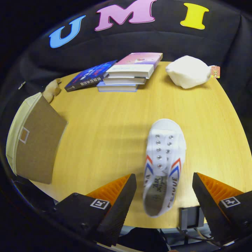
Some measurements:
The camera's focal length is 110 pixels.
Between the spot at 209,172 and the white pouch at 189,72, the lens is nearest to the spot at 209,172.
Between the spot at 113,210 and the desk at 106,136, the lens is nearest to the spot at 113,210.
Between the spot at 221,130 and the shoe at 164,164, the lens is nearest to the shoe at 164,164.
Between the spot at 130,70 and the spot at 156,207, the lens is nearest to the spot at 156,207.
